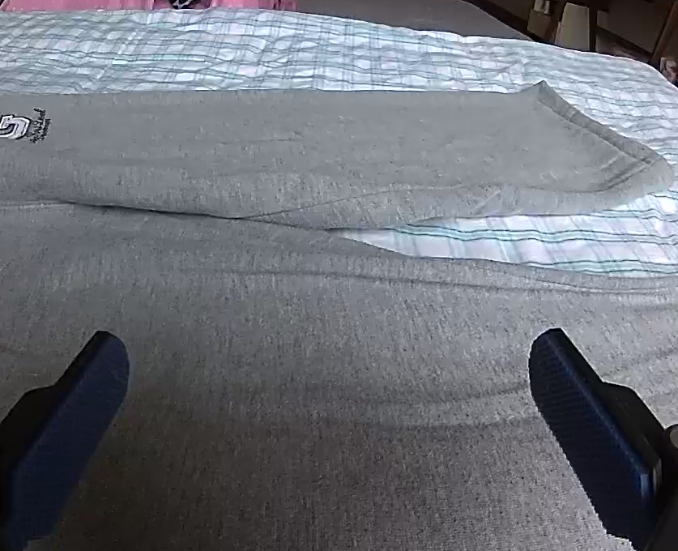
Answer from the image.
Seen from the camera, the bed located at (249, 45) lies at a depth of 55.6 cm.
Seen from the camera, pixel (368, 409) lies at a depth of 17.8 cm.
Seen from the camera, pixel (661, 344) lies at a depth of 21.7 cm.
Seen from the camera, pixel (673, 403) lies at a depth of 18.3 cm.
Seen from the camera, pixel (194, 390) lies at a depth of 18.0 cm.
